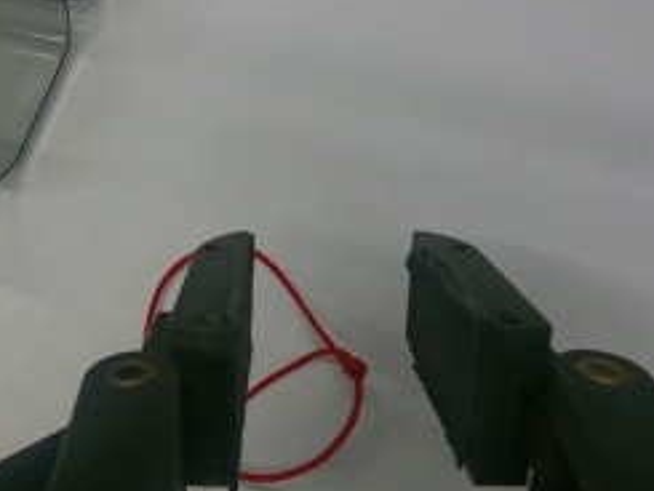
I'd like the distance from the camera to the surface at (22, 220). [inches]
5.9in.
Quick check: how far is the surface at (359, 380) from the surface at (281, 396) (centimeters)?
1.8cm.
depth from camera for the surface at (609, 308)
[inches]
5.2in.
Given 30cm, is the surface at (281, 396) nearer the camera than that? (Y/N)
Y.
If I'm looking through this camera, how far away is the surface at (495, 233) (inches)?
5.5in.
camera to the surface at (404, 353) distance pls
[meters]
0.132m.
